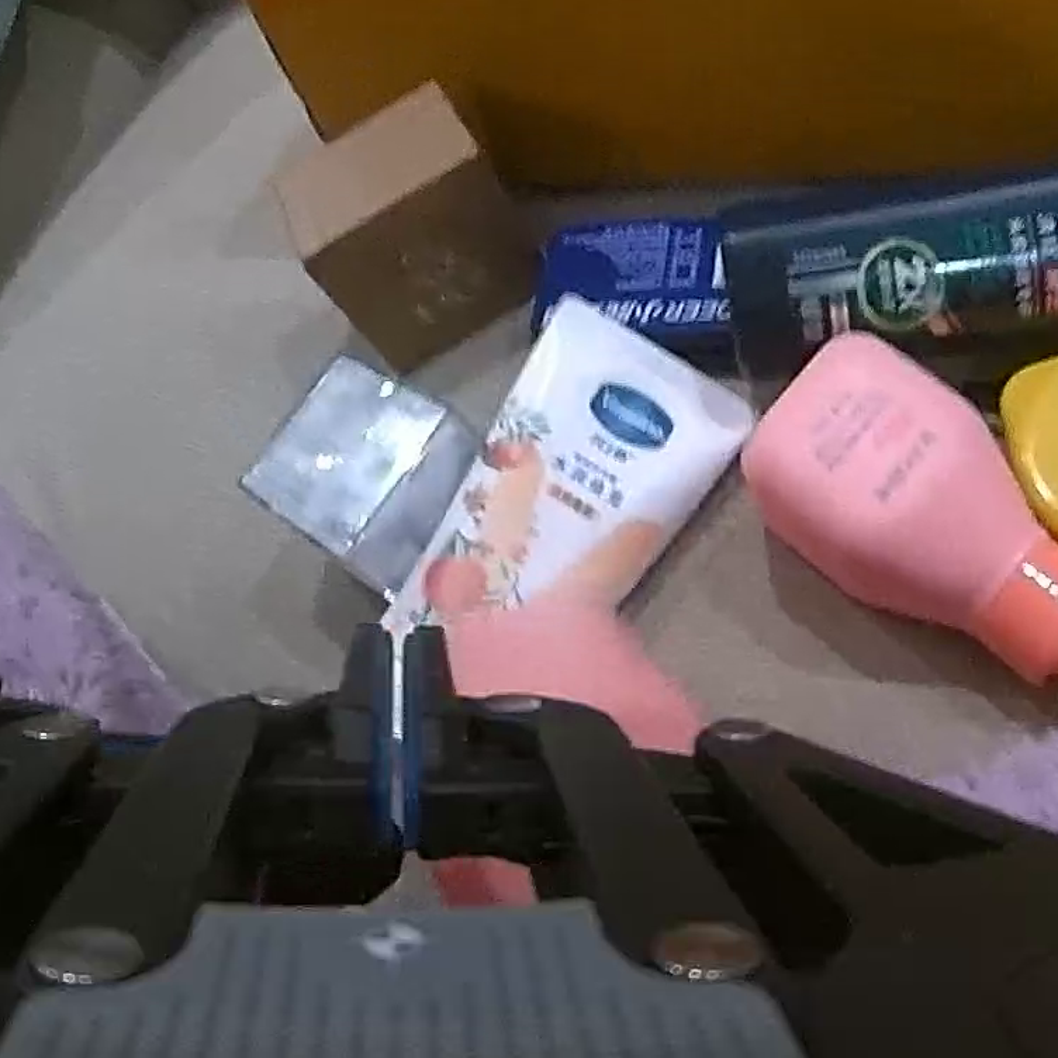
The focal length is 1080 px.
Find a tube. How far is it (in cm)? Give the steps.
Pixel: (601, 450)
Endpoints: (478, 460), (657, 558)
Span in pixels = sqrt((657 - 478)**2 + (558 - 460)**2) = 204 px
Actual span ~ 4.2 cm
Distance from the camera = focal length * actual span / span in pixels = 1080 * 4.2 / 204 = 22.2 cm
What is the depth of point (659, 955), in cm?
5.6
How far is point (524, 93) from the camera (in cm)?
27.4
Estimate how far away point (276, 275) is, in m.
0.350
